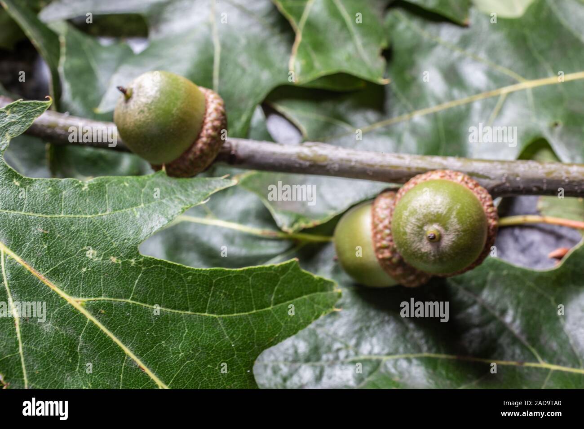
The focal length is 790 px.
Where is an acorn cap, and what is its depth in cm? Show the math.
Position in the image: (481, 199)
Opposite edges: (430, 172), (492, 246)
Span in the image = √((492 - 430)² + (246 - 172)²) = 97 px
True span ≈ 1.8 cm
Distance = focal length × true span / span in the image = 790 × 1.8 / 97 = 14.7 cm
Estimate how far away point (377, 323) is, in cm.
16.2
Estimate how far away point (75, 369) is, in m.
0.133
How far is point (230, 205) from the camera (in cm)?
17.2
